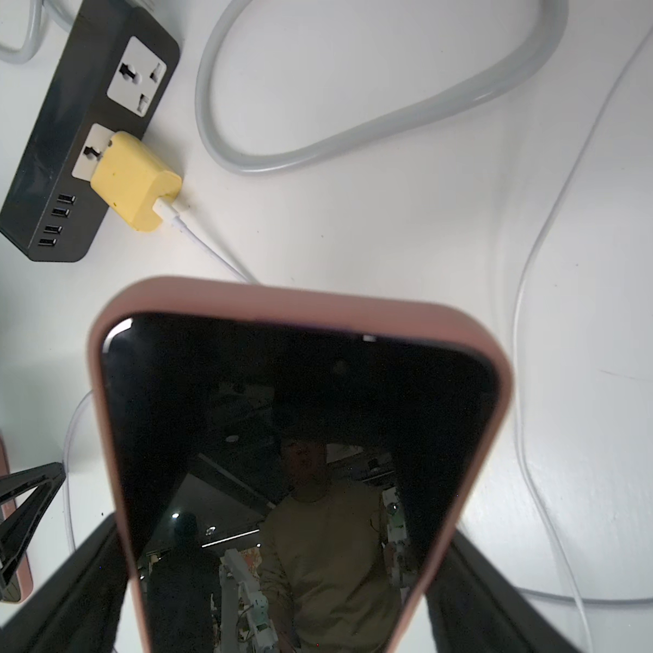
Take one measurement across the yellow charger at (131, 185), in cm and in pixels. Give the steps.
Actual size ≈ 4.4 cm
Endpoints: (111, 208), (157, 157)
Apparent size = √((157 − 111)² + (208 − 157)²) = 69 px
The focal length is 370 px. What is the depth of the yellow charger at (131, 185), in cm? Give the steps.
Depth = focal length × actual size ÷ apparent size = 370 × 4.4 ÷ 69 = 23.6 cm
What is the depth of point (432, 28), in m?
0.193
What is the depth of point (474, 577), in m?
0.071
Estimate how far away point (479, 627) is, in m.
0.068
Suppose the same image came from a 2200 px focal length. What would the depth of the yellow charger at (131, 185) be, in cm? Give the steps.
Depth = focal length × actual size ÷ apparent size = 2200 × 4.4 ÷ 69 = 140.3 cm
